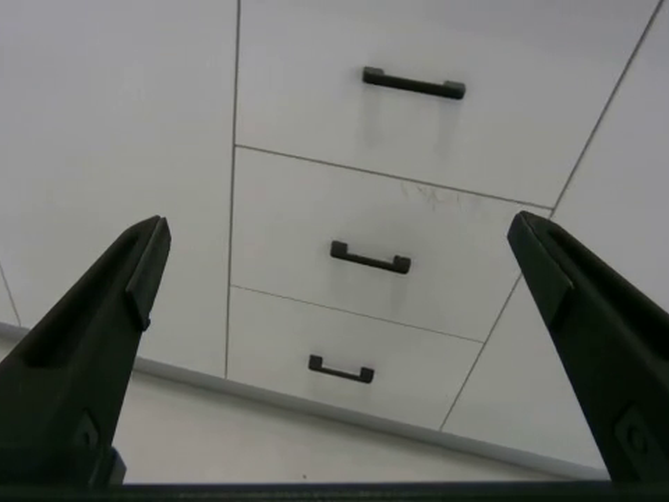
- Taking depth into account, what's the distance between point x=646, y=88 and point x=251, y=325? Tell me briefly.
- About 53.3 centimeters.
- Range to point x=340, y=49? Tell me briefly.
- Estimated at 44.7 centimeters.
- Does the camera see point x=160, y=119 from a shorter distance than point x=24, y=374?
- Nope
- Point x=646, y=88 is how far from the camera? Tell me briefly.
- It's about 43.2 centimeters away.
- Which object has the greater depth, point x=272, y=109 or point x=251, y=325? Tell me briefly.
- Looks like point x=251, y=325.
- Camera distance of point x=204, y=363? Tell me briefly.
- I'd say 72.4 centimeters.
